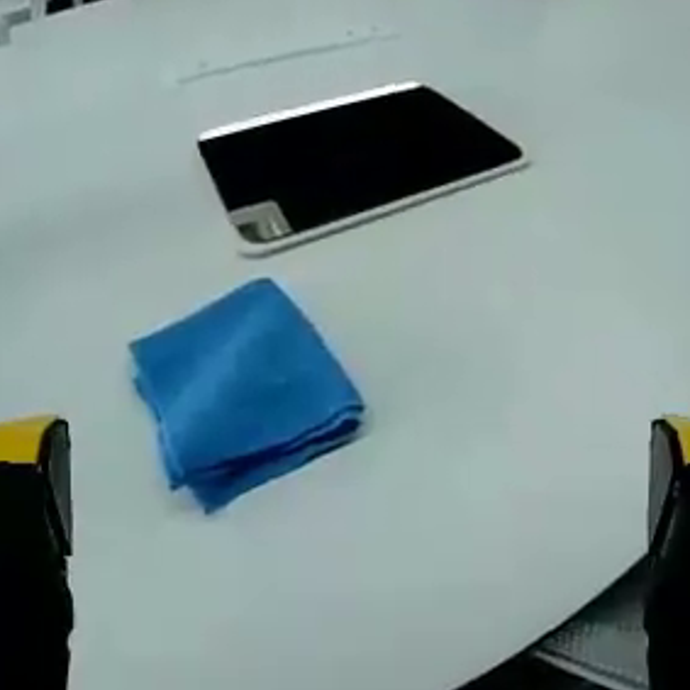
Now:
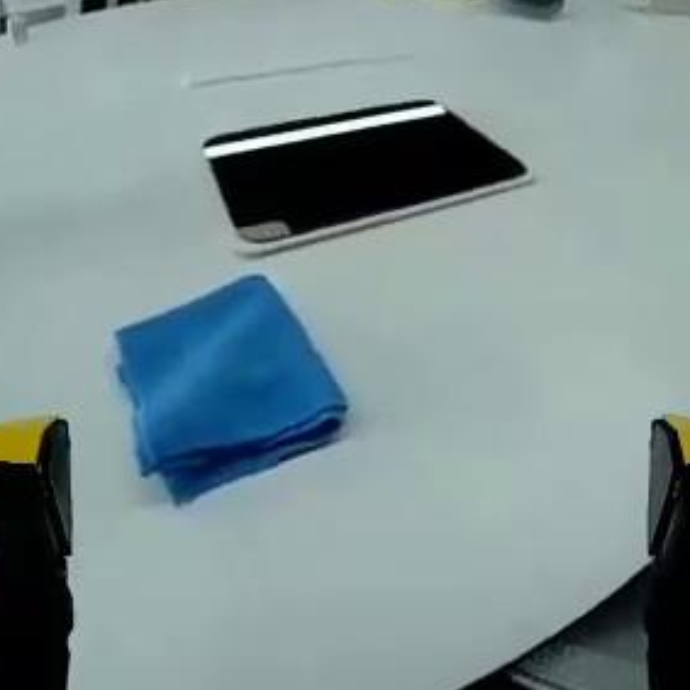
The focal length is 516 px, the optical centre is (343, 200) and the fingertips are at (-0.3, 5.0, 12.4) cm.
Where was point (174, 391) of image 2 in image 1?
[194, 402]
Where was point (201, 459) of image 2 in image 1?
[227, 469]
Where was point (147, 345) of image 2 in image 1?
[162, 355]
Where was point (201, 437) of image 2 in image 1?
[225, 447]
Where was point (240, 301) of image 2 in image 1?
[250, 305]
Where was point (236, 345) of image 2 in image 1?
[250, 351]
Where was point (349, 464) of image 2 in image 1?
[365, 465]
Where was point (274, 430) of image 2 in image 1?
[294, 434]
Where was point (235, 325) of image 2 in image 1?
[247, 331]
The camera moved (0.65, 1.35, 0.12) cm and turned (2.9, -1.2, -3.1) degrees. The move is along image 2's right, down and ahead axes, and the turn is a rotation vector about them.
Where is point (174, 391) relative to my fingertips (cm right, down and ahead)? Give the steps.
Match in image 1: (194, 402)
Lens distortion: noticeable, but triangulation still works here
With the camera's turn undone = (194, 402) rotated by (-2.9, 1.2, 3.1) degrees = (191, 423)
Disparity in y = 423 - 391 = 32 px
Pixels from centre = 423 - 200 = 223 px
Depth = (focal length * move down - pixels from centre * move ahead) / disparity = (516 * 1.35 - 223 * 0.12) / 32 = (696.6 - 26.76) / 32 = 669.84 / 32 = 20.9 cm
Right of the camera ≈ -7.5 cm
Down from the camera ≈ 8.5 cm
From the fingertips = (right, down, depth) - fingertips = (-7.5, 8.5, 20.9) - (-0.3, 5.0, 12.4) = (-7.2, 3.5, 8.5) cm
Between the fingers? no
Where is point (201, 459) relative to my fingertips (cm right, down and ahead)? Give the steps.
Match in image 1: (227, 469)
Lens distortion: noticeable, but triangulation still works here
With the camera's turn undone = (227, 469) rotated by (-2.9, 1.2, 3.1) degrees = (220, 495)
Disparity in y = 495 - 459 = 36 px
Pixels from centre = 495 - 200 = 295 px
Depth = (focal length * move down - pixels from centre * move ahead) / disparity = (516 * 1.35 - 295 * 0.12) / 36 = (696.6 - 35.4) / 36 = 661.2 / 36 = 18.4 cm
Right of the camera ≈ -5.8 cm
Down from the camera ≈ 10.5 cm
From the fingertips = (right, down, depth) - fingertips = (-5.8, 10.5, 18.4) - (-0.3, 5.0, 12.4) = (-5.5, 5.5, 6.0) cm
Between the fingers? no
